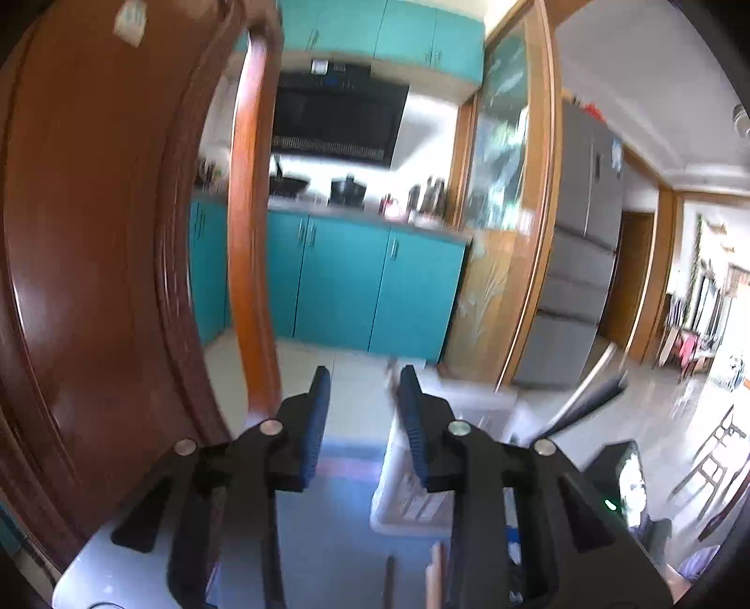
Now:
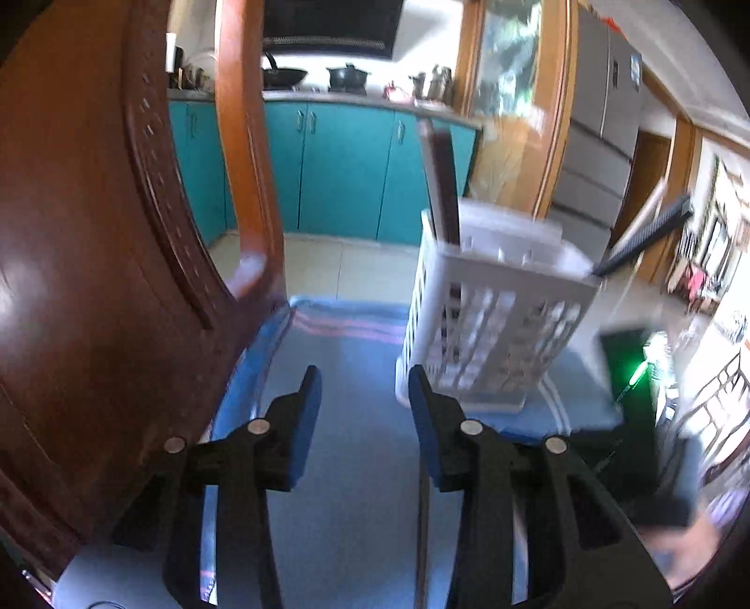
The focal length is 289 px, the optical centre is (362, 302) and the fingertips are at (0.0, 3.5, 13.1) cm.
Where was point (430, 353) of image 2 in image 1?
[399, 490]
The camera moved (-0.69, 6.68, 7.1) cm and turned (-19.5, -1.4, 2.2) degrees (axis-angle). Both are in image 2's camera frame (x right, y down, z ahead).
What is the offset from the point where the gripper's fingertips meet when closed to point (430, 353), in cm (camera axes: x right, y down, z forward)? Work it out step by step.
Match in image 1: (399, 490)
Lens distortion: too large to triangulate
Estimated depth ≈ 21.5 cm
Right of the camera ≈ 5.2 cm
Down from the camera ≈ 3.9 cm
From the fingertips = (right, down, depth) - fingertips = (5.2, 3.9, 21.5) - (0.0, 3.5, 13.1) = (5.2, 0.4, 8.4) cm
Between the fingers? no
